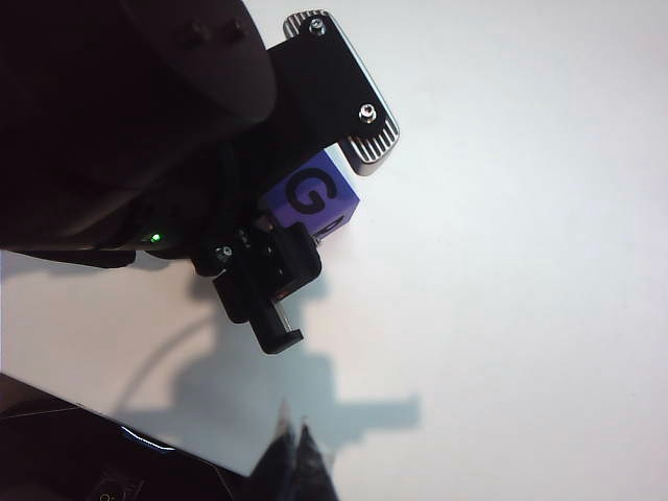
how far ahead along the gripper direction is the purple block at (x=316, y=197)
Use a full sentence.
The purple block at (x=316, y=197) lies ahead of the gripper tips, along the gripper axis, by 21 cm.
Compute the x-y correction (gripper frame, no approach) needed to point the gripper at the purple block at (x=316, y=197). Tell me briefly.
Shift 1 cm left and 5 cm down.
